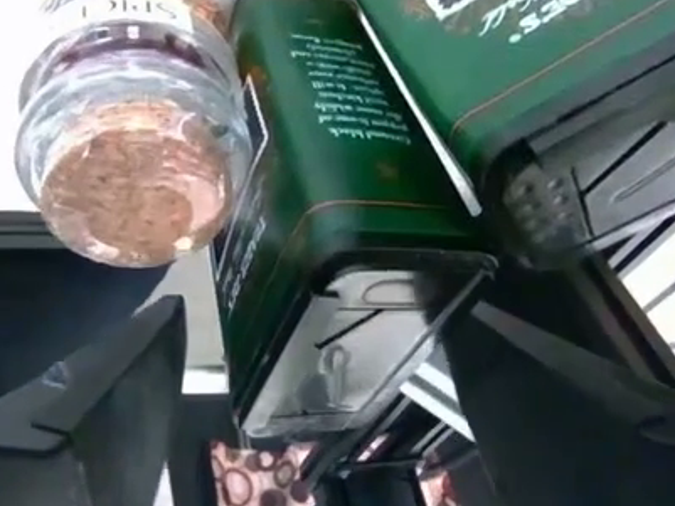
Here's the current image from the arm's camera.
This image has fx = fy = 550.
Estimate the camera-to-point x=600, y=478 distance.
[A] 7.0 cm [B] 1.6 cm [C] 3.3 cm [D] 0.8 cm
[A]
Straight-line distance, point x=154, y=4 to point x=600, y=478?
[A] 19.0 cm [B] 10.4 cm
[B]
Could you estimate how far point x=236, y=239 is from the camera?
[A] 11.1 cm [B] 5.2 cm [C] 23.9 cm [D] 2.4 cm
[A]
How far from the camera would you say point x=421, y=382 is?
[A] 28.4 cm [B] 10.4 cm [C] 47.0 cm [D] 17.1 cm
[D]
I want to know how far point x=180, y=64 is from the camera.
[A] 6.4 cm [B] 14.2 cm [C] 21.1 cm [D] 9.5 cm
[D]
